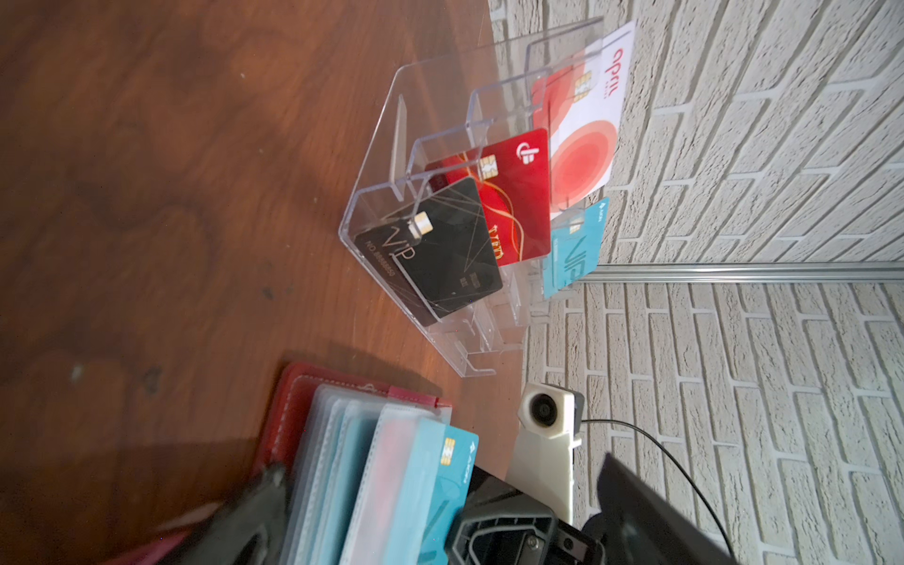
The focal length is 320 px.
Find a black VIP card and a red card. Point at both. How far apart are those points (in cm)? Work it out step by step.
Black VIP card: at (444, 262), depth ≈ 15.8 cm
Red card: at (510, 171), depth ≈ 14.6 cm
Difference across the image ≈ 4.9 cm
Depth difference = 15.8 − 14.6 = 1.2 cm
Total distance = √(difference across the image² + depth difference²) = √(4.9² + 1.2²) = 5.0 cm
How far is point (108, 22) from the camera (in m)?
0.062
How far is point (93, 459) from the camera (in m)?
0.060
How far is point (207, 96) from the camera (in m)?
0.080
